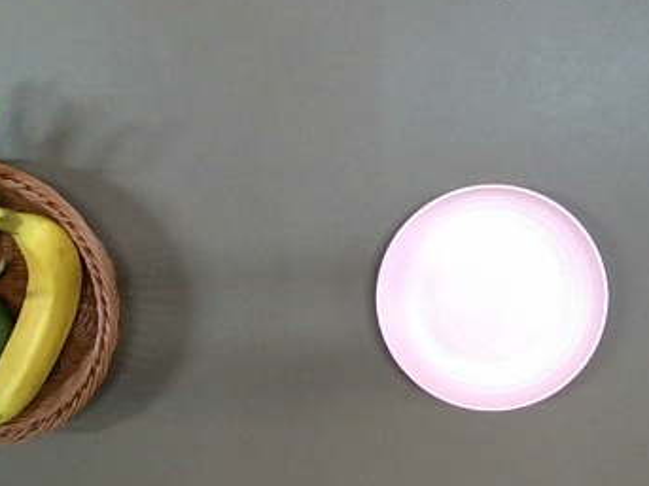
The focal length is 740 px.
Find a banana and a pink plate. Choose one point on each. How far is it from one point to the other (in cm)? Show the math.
Banana: pixel (33, 314), depth ~ 61.2 cm
Pink plate: pixel (492, 295), depth ~ 63.4 cm
Difference in the image plane ~ 38.9 cm
Depth difference = 63.4 - 61.2 = 2.2 cm
Distance = sqrt(difference in the image plane**2 + depth difference**2) = sqrt(38.9**2 + 2.2**2) = 39.0 cm
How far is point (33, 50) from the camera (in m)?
0.640
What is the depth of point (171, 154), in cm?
64.5
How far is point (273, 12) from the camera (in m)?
0.623
